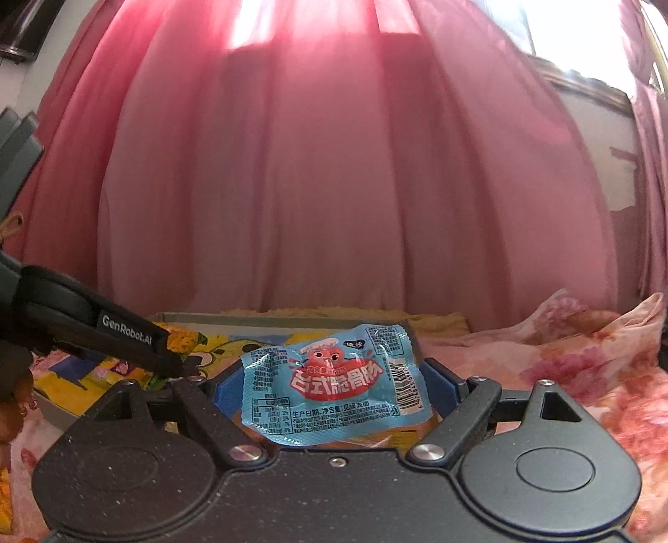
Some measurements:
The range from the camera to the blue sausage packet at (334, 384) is 12.8 centimeters.
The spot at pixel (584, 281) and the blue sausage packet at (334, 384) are 31.7 centimeters apart.
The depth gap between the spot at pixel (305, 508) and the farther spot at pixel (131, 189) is 38.7 centimeters.
